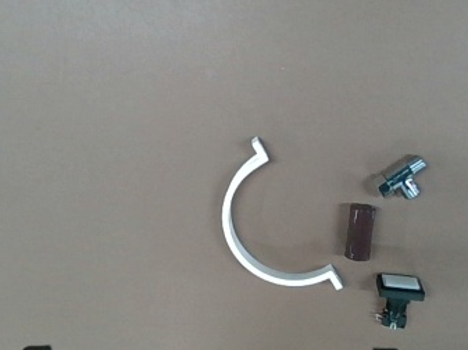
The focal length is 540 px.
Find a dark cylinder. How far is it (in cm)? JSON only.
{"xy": [360, 225], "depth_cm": 60.5}
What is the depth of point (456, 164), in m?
0.61
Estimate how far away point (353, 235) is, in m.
0.61
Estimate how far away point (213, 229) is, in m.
0.65
